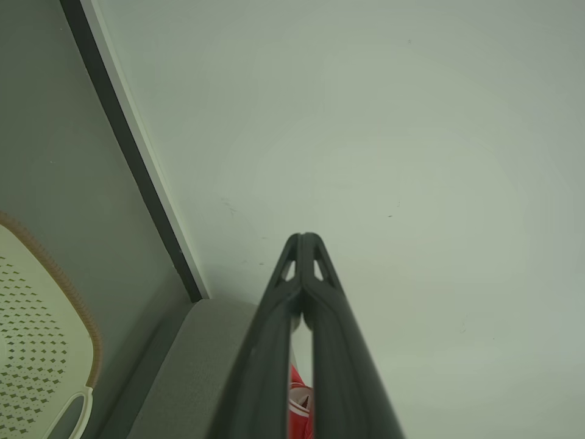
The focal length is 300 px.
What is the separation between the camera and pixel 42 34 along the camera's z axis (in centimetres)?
51.3

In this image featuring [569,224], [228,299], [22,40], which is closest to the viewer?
[22,40]

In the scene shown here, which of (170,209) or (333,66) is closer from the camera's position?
(333,66)

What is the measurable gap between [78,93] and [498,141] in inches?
33.26

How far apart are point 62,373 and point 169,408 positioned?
23.1 centimetres

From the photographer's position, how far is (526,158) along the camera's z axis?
57.4cm

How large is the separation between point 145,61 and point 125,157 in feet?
0.690

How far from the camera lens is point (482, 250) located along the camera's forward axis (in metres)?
0.660

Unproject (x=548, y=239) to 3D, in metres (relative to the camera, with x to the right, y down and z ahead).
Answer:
(0.573, 0.043, 0.625)

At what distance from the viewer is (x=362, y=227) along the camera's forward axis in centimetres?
71.3

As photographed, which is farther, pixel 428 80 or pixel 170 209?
pixel 170 209

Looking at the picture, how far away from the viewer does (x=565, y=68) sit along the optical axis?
1.646 ft

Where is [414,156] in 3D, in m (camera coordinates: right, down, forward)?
(0.262, -0.134, 0.629)

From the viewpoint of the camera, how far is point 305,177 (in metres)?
0.671

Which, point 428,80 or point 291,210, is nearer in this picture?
point 428,80

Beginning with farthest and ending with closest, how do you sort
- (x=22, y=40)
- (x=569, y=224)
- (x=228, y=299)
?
(x=228, y=299) → (x=569, y=224) → (x=22, y=40)

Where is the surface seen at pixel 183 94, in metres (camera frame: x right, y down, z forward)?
(-0.214, -0.247, 0.599)

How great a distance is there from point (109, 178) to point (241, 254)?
1.160 feet

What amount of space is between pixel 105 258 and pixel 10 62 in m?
0.384

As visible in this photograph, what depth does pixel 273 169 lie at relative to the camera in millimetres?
667

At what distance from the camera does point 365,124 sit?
605 millimetres

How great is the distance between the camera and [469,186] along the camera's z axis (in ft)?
2.024

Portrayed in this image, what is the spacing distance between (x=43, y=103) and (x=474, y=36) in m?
0.766
